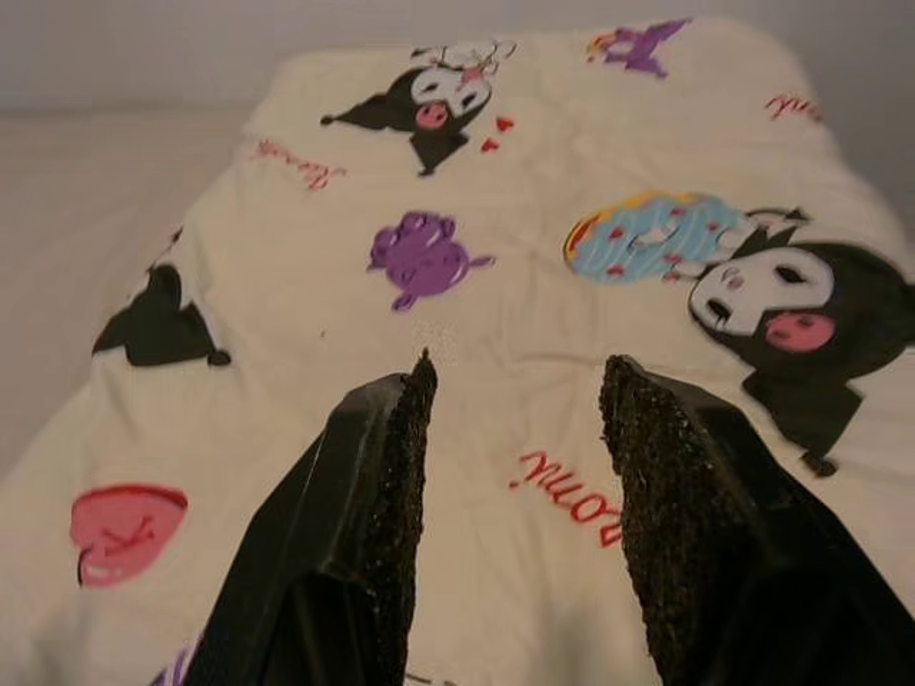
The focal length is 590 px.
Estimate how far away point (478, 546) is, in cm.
31.8
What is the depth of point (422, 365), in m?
0.11
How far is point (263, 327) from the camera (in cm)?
46.5
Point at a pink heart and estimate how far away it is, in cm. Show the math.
Location: (122, 525)
Edges: (70, 535), (172, 535)
Size in pixels = 172 − 70 = 102 px
Real size ≈ 6.4 cm
Distance = focal length × real size ÷ size in pixels = 590 × 6.4 ÷ 102 = 37.0 cm
